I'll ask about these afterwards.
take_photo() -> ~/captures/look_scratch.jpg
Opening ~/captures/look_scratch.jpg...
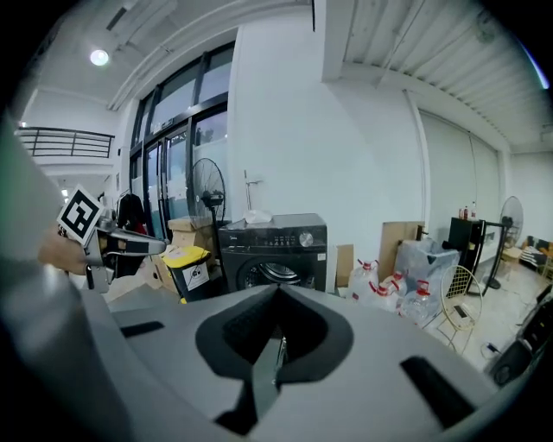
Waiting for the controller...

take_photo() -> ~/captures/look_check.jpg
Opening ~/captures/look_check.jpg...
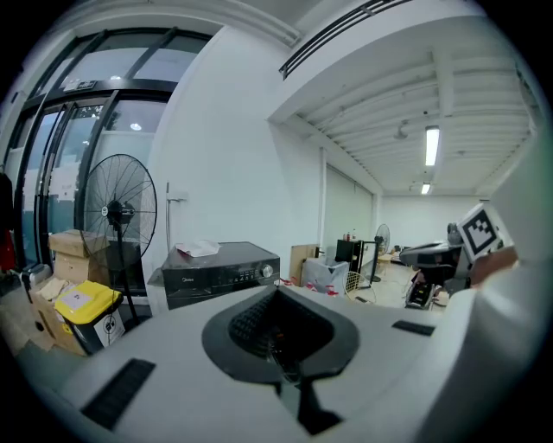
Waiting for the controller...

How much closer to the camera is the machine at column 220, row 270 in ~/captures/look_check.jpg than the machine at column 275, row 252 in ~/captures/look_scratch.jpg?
0.1 metres

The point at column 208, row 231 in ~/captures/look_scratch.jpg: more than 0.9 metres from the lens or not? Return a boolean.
True

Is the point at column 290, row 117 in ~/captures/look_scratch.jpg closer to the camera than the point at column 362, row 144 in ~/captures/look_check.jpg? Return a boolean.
True

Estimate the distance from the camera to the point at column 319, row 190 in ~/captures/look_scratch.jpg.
1.3 metres

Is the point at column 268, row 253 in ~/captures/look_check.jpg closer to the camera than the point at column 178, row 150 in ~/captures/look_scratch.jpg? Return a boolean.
True

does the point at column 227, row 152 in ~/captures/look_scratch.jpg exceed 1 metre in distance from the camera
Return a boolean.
True

